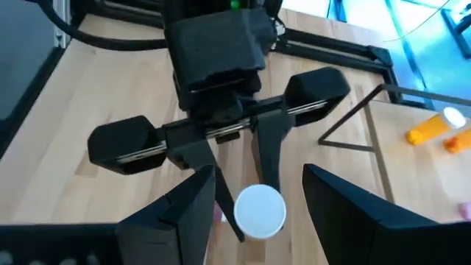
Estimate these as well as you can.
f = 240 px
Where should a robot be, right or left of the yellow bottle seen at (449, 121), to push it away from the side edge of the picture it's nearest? right
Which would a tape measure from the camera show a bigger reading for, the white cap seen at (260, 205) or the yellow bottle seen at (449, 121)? the yellow bottle
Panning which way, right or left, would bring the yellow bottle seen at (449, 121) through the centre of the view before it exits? right
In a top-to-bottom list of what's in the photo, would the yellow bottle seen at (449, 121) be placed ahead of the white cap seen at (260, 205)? yes
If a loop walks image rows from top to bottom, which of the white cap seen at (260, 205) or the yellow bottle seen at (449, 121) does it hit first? the yellow bottle
